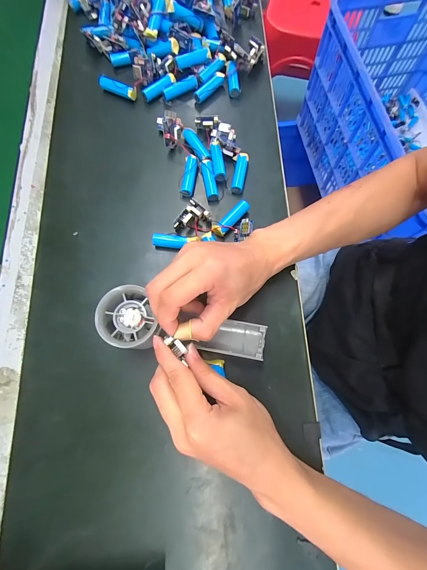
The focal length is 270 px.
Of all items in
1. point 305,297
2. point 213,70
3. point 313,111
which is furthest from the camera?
point 313,111

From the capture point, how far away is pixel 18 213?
340 millimetres

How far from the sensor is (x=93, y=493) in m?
0.253

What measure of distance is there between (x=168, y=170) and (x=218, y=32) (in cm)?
23.8

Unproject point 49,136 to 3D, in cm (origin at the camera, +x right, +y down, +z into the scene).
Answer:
(-21.9, -19.9, 37.1)

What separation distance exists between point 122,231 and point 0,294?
15.1cm

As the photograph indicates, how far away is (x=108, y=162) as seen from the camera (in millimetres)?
367

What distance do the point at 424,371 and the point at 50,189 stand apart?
0.493 meters

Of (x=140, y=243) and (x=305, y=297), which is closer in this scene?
(x=140, y=243)

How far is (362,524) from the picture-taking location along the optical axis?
0.208 m

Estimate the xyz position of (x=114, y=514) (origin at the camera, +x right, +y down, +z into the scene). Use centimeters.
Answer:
(-9.3, 21.5, 25.0)

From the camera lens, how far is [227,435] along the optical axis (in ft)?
0.619

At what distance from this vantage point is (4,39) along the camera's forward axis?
0.742 meters

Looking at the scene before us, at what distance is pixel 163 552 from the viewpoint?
0.245 m

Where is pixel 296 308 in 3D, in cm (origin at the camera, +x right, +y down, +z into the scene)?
(9.6, 2.8, 30.5)

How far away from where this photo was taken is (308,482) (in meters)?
0.205

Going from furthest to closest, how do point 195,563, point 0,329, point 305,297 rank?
point 305,297, point 0,329, point 195,563

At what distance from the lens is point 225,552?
0.237 meters

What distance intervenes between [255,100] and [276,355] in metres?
0.353

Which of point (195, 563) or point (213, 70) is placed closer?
point (195, 563)

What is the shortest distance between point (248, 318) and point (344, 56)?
2.094 feet

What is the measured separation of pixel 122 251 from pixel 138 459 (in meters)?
0.222

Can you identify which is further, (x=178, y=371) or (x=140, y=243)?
(x=140, y=243)
